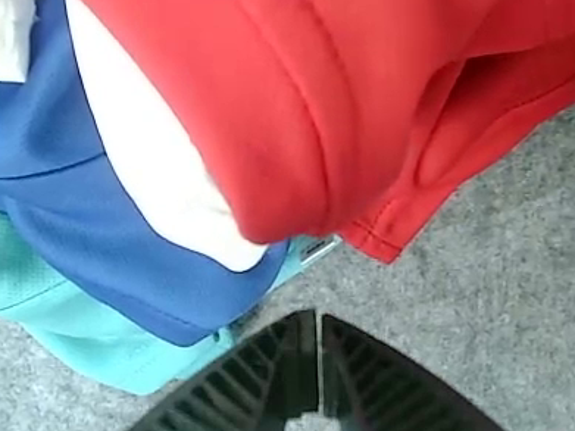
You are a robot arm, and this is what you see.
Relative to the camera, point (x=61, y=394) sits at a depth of 28 cm.
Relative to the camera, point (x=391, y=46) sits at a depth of 10 cm.
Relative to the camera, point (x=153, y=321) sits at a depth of 21 cm.
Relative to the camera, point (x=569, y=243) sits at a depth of 22 cm.
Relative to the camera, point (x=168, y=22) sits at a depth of 10 cm.
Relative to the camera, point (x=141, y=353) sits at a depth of 24 cm.
